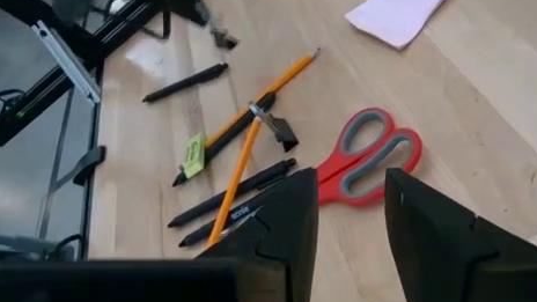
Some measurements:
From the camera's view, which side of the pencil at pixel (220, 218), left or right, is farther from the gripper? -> left
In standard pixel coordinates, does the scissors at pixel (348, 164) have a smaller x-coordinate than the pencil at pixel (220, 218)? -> no
